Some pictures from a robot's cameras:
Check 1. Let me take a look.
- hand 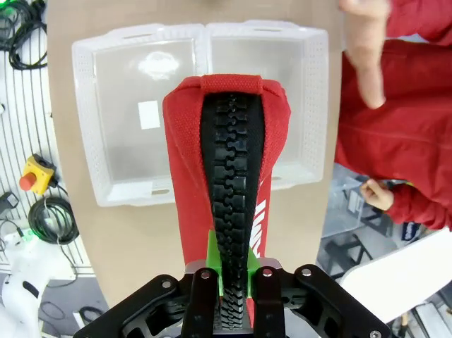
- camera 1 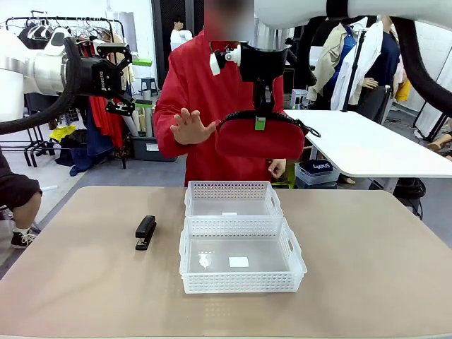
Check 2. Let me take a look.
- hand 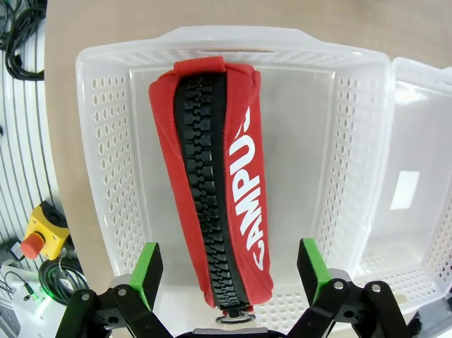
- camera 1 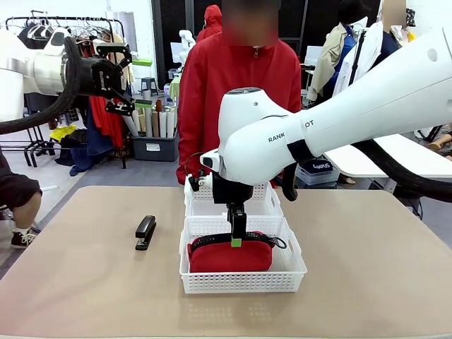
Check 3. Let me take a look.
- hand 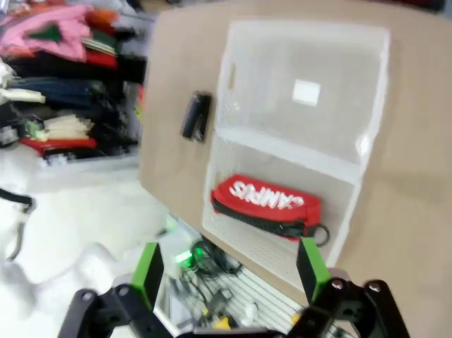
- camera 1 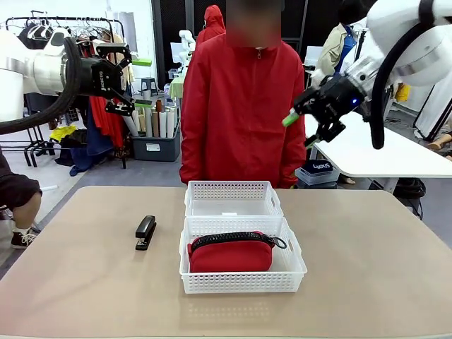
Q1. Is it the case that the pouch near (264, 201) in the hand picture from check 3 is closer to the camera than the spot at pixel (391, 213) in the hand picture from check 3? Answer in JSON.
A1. {"answer": false}

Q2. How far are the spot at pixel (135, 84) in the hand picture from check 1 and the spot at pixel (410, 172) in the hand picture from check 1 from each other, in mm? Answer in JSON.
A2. {"answer_mm": 586}

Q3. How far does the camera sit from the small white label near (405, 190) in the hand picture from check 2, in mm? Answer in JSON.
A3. {"answer_mm": 259}

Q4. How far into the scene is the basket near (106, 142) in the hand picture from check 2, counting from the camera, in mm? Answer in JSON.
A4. {"answer_mm": 177}

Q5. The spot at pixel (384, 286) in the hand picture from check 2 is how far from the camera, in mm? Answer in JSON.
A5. {"answer_mm": 84}

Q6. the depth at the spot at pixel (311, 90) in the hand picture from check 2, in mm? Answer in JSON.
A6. {"answer_mm": 217}

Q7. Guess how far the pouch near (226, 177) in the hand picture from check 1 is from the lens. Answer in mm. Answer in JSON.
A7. {"answer_mm": 100}

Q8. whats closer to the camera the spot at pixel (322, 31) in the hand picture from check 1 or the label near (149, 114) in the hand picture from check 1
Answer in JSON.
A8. {"answer": "spot at pixel (322, 31) in the hand picture from check 1"}

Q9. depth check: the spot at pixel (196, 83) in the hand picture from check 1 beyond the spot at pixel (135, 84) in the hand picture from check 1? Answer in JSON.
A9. {"answer": false}

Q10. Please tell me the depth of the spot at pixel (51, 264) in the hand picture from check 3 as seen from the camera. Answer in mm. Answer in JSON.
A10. {"answer_mm": 1448}

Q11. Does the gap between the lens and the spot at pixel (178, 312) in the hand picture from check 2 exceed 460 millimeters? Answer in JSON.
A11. {"answer": false}

